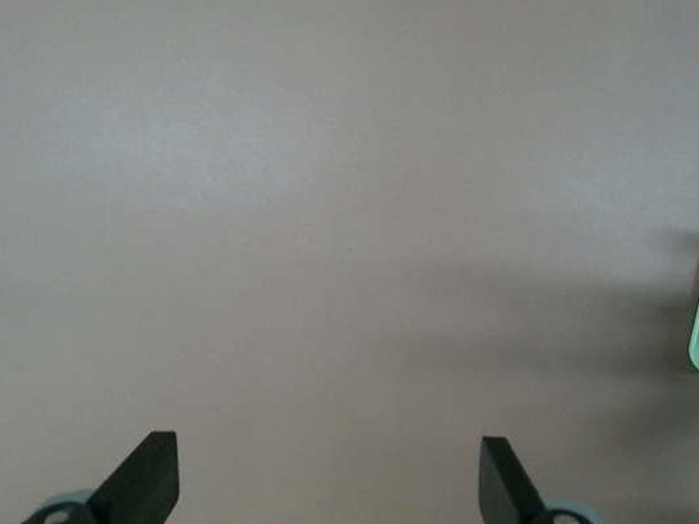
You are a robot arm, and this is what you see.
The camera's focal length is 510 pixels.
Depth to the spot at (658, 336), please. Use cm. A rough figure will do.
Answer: 61 cm
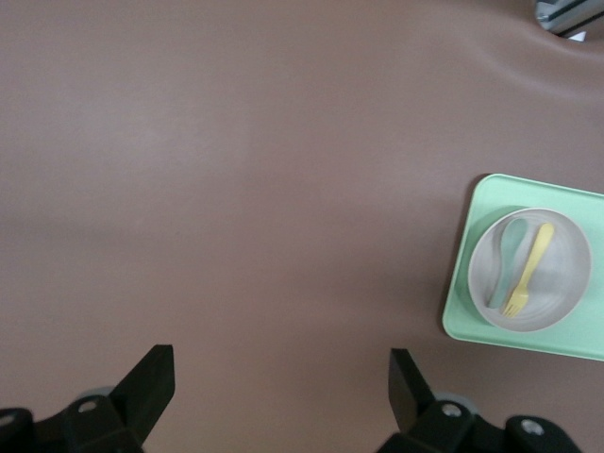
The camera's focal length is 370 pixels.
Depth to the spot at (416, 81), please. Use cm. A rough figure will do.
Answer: 53 cm
